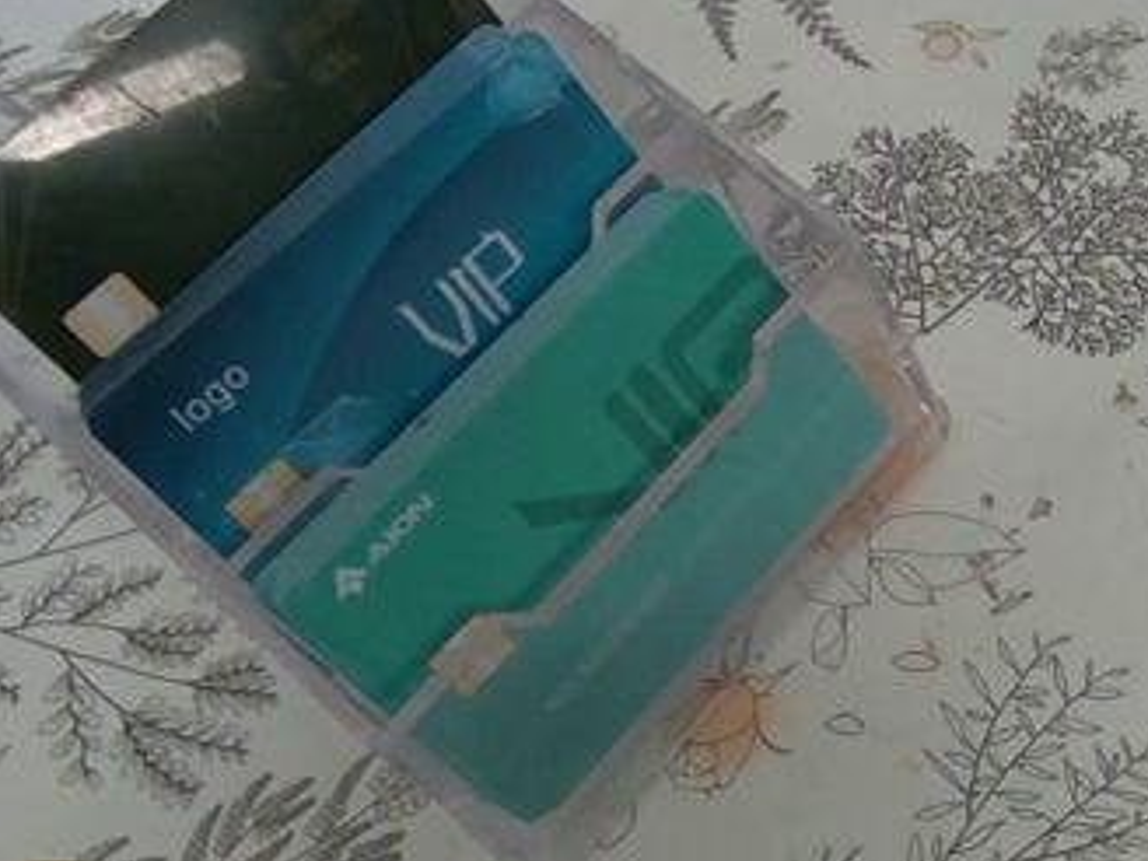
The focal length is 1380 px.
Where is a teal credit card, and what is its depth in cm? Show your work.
Position in the image: (474, 516)
Edges: (327, 659), (750, 246)
Span in pixels = √((750 − 327)² + (659 − 246)²) = 591 px
Actual span ≈ 8.9 cm
Depth = focal length × actual span / span in pixels = 1380 × 8.9 / 591 = 20.8 cm
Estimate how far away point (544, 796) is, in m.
0.213
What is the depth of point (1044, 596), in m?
0.231
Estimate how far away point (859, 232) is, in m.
0.267
